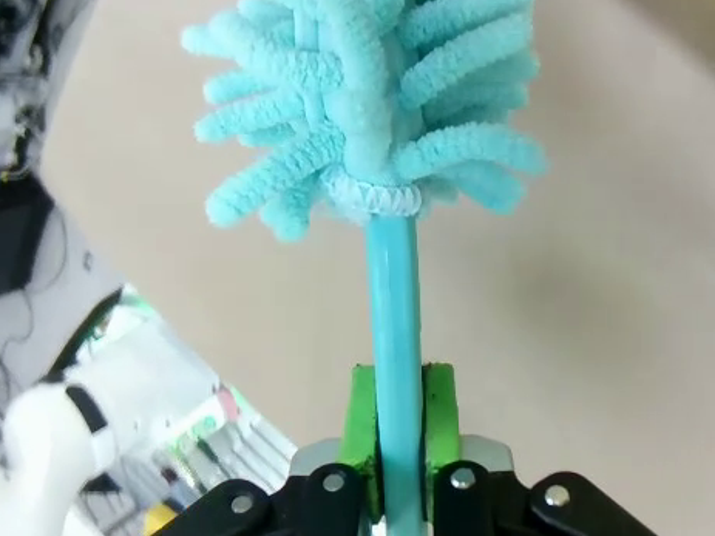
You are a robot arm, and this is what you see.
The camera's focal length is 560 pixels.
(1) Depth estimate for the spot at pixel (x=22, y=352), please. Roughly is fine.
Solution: about 214 centimetres
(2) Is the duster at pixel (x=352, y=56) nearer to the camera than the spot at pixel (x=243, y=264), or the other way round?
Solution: the duster at pixel (x=352, y=56)
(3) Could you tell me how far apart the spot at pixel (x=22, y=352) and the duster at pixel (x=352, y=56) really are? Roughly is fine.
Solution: about 256 centimetres
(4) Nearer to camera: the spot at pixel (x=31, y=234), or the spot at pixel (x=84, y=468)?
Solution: the spot at pixel (x=84, y=468)
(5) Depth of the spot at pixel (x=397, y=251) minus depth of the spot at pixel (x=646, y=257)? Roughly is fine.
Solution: about -20 centimetres
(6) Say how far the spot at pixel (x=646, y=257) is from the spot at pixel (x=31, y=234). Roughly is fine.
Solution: about 205 centimetres
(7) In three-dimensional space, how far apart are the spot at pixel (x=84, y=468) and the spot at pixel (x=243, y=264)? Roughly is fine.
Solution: about 27 centimetres
